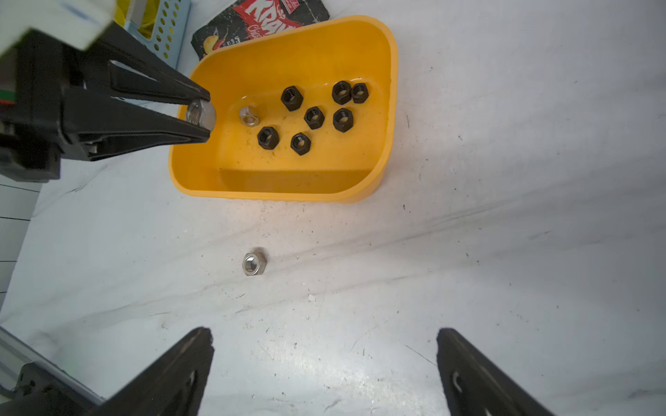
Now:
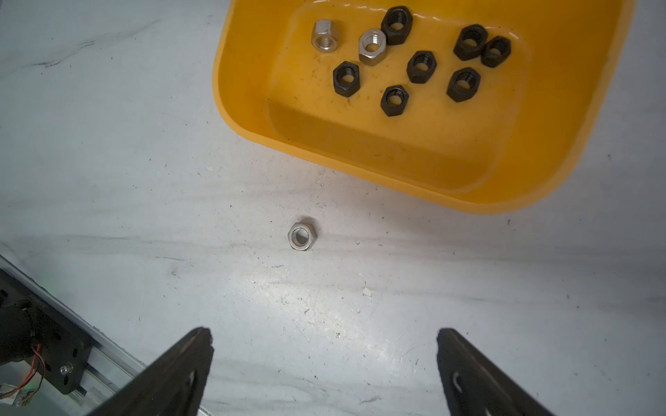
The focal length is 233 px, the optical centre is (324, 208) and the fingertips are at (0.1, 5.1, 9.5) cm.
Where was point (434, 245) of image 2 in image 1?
[354, 242]
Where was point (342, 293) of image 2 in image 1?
[292, 304]
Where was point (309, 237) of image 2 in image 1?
[258, 263]
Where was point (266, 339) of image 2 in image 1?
[238, 367]
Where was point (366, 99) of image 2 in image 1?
[284, 148]
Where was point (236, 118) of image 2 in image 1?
[187, 185]
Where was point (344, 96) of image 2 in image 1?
[268, 149]
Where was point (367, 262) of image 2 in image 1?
[307, 272]
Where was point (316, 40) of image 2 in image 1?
[243, 120]
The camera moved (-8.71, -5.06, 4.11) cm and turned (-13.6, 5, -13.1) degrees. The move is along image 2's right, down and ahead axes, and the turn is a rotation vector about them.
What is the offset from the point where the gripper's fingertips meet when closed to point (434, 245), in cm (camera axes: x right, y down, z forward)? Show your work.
In image 1: (354, 242)
Lens distortion: small
Corrected for the turn = (354, 242) rotated by (13.6, -5, 13.1) degrees = (331, 190)
Parallax in x = 331 - 434 = -103 px
Pixels from centre = 331 - 324 = 7 px
Depth = (focal length * move right - pixels from centre * move ahead) / parallax = (233 * (-8.71) - 7 * 4.11) / (-103) = (-2029.43 - 28.77) / (-103) = -2058.2 / (-103) = 20.0 cm
Right of the camera: about 9.5 cm
Down from the camera: about 3.0 cm
From the fingertips = (right, down, depth) - fingertips = (9.5, 3.0, 20.0) - (0.1, 5.1, 9.5) = (9.4, -2.1, 10.5) cm
Would the fingertips close on that exact spot? no
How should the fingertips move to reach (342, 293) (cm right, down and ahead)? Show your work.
In image 1: (292, 304)
Lens distortion: small
Corrected for the turn = (292, 304) rotated by (13.6, -5, 13.1) degrees = (260, 234)
Parallax in x = 260 - 342 = -82 px
Pixels from centre = 260 - 324 = -64 px
Depth = (focal length * move right - pixels from centre * move ahead) / parallax = (233 * (-8.71) - (-64) * 4.11) / (-82) = (-2029.43 - (-263.04)) / (-82) = -1766.39 / (-82) = 21.5 cm
Right of the camera: about 1.6 cm
Down from the camera: about 7.3 cm
From the fingertips = (right, down, depth) - fingertips = (1.6, 7.3, 21.5) - (0.1, 5.1, 9.5) = (1.5, 2.2, 12.0) cm
Would the fingertips close on that exact spot? no
